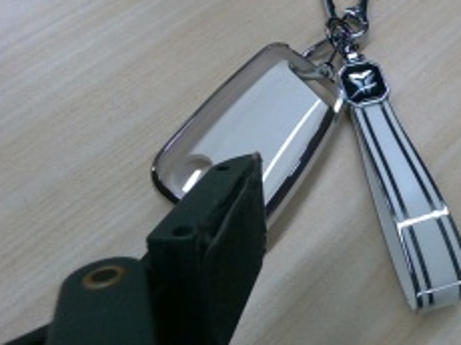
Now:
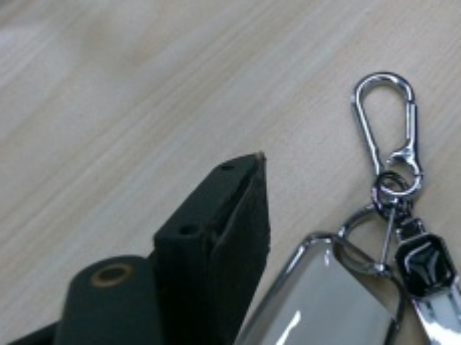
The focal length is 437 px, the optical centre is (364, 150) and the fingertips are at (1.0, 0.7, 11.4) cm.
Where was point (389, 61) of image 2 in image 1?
out of view
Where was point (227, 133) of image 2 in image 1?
out of view
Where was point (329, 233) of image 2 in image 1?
[287, 44]
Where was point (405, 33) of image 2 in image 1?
out of view
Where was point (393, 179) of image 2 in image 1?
[344, 27]
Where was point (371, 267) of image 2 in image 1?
[318, 71]
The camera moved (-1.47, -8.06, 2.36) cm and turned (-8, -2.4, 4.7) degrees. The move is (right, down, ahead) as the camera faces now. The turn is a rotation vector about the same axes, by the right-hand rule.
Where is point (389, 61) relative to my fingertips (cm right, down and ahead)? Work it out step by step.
In image 1: out of view, so can't triangulate
Depth by eye ~ 15.8 cm
Right of the camera = (x - centre x) * depth / focal length = (389 - 364) * 15.8 / 437 = 0.9 cm
Down from the camera = (y - centre y) * depth / focal length = (61 - 150) * 15.8 / 437 = -3.2 cm
From the fingertips = (right, down, depth) - fingertips = (0.9, -3.2, 15.8) - (1.0, 0.7, 11.4) = (-0.1, -3.9, 4.4) cm
Would closing now pinch that exact spot? no
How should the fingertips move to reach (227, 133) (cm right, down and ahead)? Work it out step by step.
In image 1: out of view, so can't triangulate
Depth by eye ~ 14.9 cm
Right of the camera = (x - centre x) * depth / focal length = (227 - 364) * 14.9 / 437 = -4.7 cm
Down from the camera = (y - centre y) * depth / focal length = (133 - 150) * 14.9 / 437 = -0.6 cm
From the fingertips = (right, down, depth) - fingertips = (-4.7, -0.6, 14.9) - (1.0, 0.7, 11.4) = (-5.7, -1.3, 3.5) cm
Would closing now pinch that exact spot? no
